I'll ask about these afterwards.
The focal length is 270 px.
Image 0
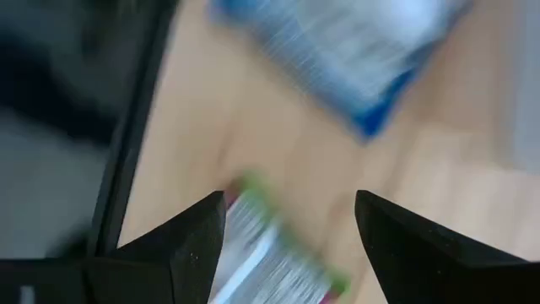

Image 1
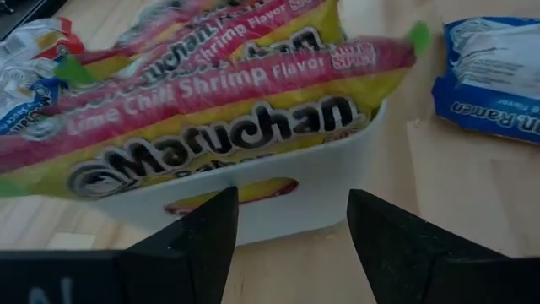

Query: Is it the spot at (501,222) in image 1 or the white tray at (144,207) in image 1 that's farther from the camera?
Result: spot at (501,222) in image 1
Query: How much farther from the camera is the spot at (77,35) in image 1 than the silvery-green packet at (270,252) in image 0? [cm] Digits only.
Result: 20.2
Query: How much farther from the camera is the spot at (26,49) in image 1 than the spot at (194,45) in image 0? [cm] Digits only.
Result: 15.9
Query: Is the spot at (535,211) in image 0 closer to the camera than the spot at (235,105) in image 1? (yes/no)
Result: No
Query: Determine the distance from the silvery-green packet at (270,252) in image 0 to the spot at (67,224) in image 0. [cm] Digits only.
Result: 13.9
